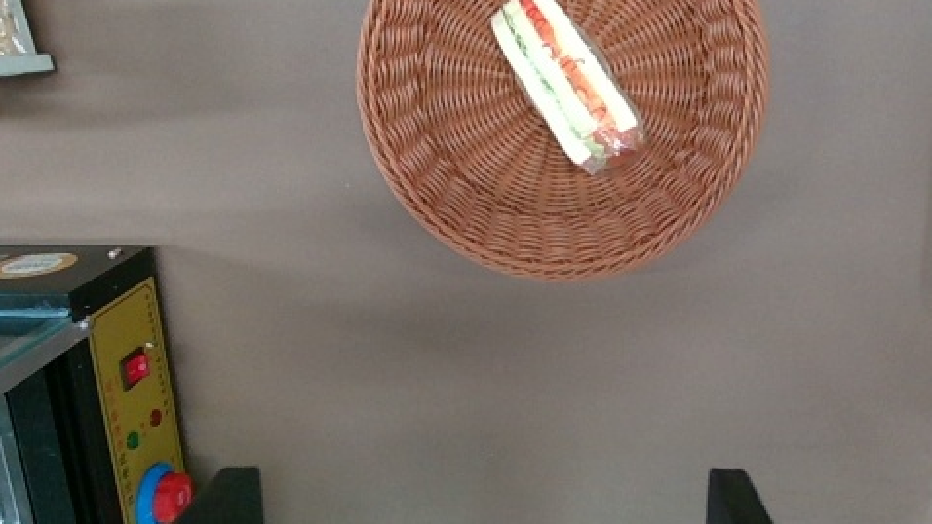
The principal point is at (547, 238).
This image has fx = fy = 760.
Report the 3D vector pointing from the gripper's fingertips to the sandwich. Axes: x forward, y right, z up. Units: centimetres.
(33.3, 2.5, 16.0)
